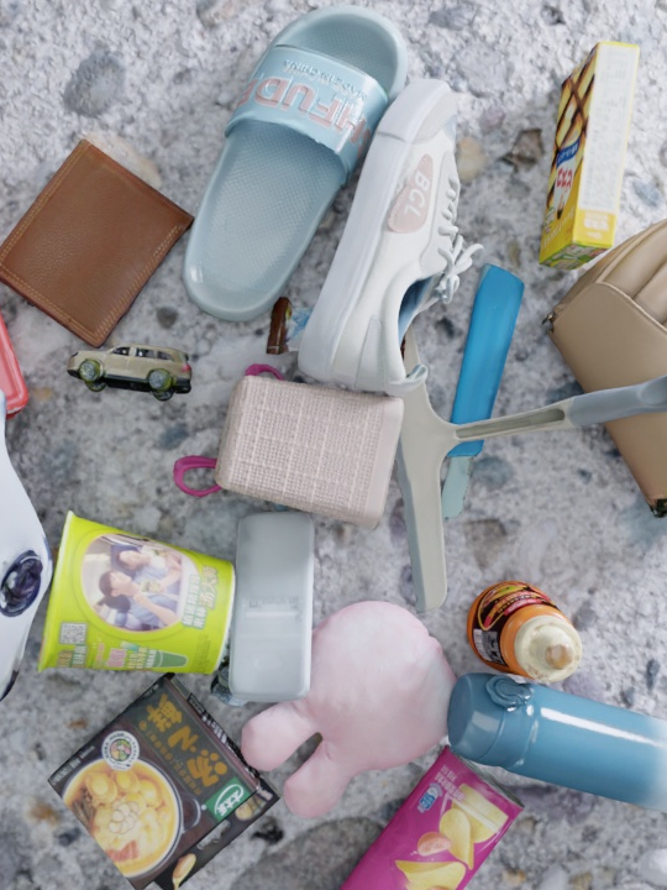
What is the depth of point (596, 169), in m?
0.783
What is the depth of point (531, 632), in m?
0.731
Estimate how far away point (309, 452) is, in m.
0.741
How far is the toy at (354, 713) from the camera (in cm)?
80.9
